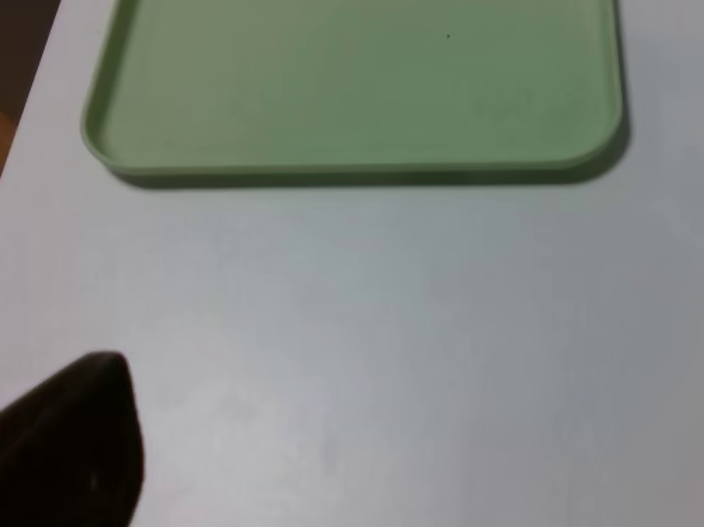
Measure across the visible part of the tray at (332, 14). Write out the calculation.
Physical span ≈ 24.3 cm
Opposite edges: (114, 17), (614, 17)
Span in the image = 614 − 114 = 500 px
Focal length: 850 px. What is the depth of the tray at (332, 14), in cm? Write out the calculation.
Distance = focal length × physical span / span in the image = 850 × 24.3 / 500 = 41.3 cm
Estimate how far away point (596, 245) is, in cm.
35.8
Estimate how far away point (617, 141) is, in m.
0.381
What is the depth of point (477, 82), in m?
0.396
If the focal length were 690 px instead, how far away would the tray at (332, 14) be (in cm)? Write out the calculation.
Distance = focal length × physical span / span in the image = 690 × 24.3 / 500 = 33.5 cm
